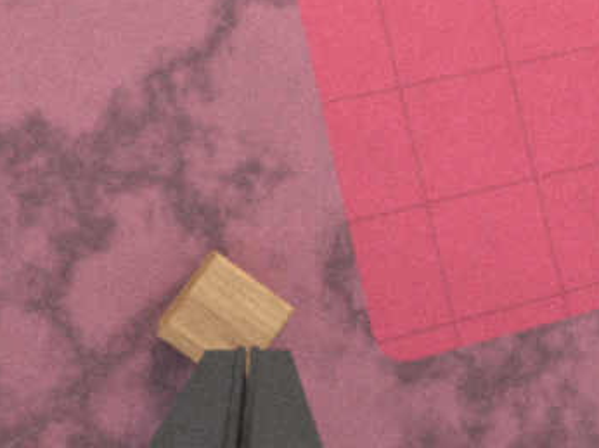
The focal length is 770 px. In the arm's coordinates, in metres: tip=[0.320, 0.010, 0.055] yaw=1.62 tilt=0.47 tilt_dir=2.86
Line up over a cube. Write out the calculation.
Cube: at (222, 312)
Where the gripper would land: (232, 341)
Error right in the image ≈ -0.003 m
Error up in the image ≈ 0.008 m
Image right, in the arm's axes = (cos(yaw), sin(yaw)) = (cos(1.62), sin(1.62)) = (-0.049, 0.999)
Image up, in the arm's axes = (-sin(yaw), cos(yaw)) = (-0.999, -0.049)
Move = error right × image right + error up × image up = -0.003 × (-0.049, 0.999) + 0.008 × (-0.999, -0.049) = (-0.008, -0.003) m
Goal = tip + move = (0.320, 0.010) + (-0.008, -0.003) = (0.312, 0.007) m
Distance to move = √((-0.008)² + (-0.003)²) = 0.009 m
Lined up before the move (within 0.02 m)? 0.009 < 0.02, so yes
